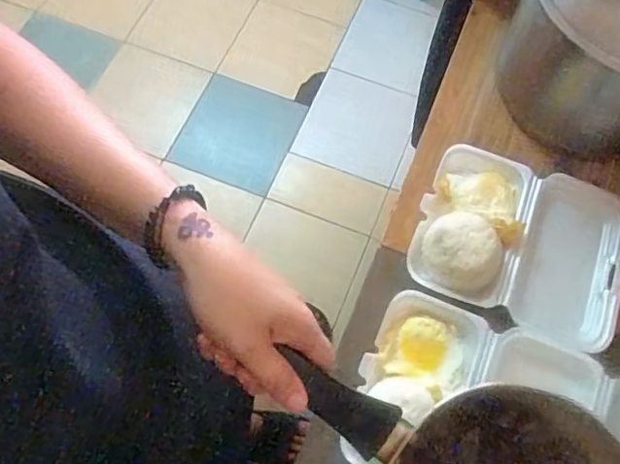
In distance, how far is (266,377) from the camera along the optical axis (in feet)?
1.255

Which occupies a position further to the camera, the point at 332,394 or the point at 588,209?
the point at 588,209

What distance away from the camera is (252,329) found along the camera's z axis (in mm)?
373

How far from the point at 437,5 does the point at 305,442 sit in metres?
1.359

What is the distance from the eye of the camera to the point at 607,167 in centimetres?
64.4

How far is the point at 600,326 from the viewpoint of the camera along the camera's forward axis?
0.599 metres

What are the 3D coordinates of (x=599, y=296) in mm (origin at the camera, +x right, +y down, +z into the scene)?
(312, 69, 605)

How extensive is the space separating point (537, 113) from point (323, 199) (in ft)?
3.357

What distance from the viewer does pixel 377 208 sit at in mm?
1607

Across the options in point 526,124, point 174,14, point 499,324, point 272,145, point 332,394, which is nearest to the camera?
point 332,394

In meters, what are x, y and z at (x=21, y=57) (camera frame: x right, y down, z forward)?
(-0.182, -0.113, 0.381)

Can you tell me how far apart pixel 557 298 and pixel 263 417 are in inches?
37.88

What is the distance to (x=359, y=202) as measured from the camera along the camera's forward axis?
162.9cm

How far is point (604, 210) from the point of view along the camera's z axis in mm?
607

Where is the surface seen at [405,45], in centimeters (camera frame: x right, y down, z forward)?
(30.9, -60.6, 178.8)

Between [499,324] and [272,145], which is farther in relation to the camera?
[272,145]

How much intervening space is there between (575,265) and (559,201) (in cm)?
7.3

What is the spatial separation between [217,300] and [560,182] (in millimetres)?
440

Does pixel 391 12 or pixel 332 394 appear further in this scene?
pixel 391 12

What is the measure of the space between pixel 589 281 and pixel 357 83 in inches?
50.97

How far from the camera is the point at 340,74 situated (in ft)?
5.924

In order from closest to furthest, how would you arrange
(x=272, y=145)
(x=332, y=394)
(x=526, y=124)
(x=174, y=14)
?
(x=332, y=394) → (x=526, y=124) → (x=272, y=145) → (x=174, y=14)

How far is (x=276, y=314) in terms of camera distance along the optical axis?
376mm
